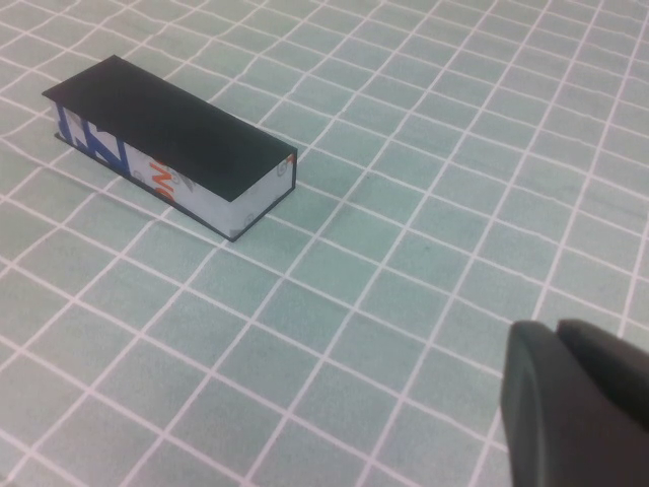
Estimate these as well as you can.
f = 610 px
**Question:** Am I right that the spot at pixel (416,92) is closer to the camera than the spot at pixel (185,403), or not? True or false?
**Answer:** False.

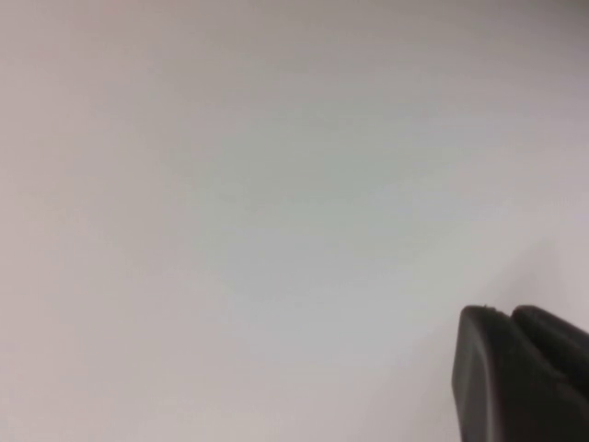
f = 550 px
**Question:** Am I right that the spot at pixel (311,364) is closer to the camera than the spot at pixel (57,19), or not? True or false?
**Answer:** False.

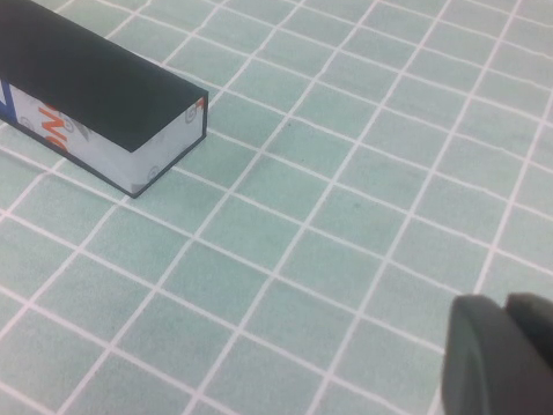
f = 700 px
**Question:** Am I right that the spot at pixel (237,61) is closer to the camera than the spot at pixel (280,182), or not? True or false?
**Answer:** False.

